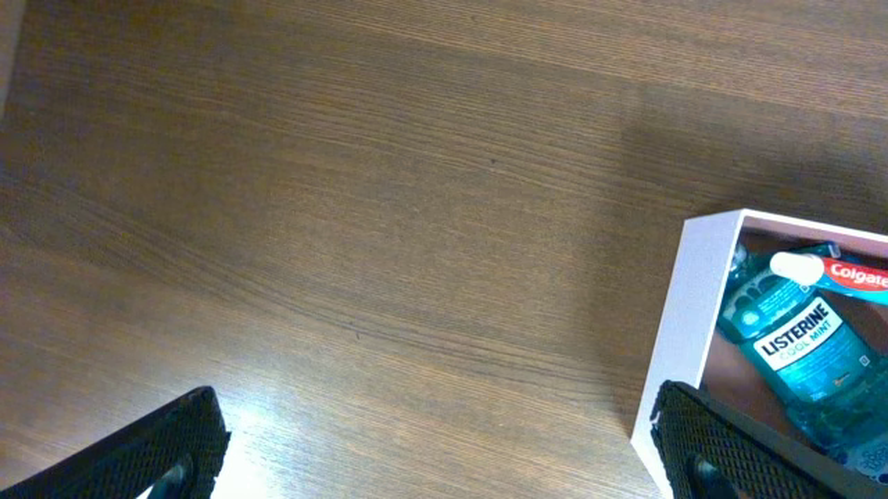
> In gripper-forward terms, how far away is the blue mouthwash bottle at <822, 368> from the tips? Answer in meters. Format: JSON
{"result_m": 0.177}
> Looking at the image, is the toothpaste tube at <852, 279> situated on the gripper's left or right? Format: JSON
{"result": "right"}
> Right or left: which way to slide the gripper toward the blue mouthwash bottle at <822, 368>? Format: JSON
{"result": "right"}
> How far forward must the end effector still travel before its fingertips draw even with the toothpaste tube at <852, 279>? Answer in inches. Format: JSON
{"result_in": 7.5}
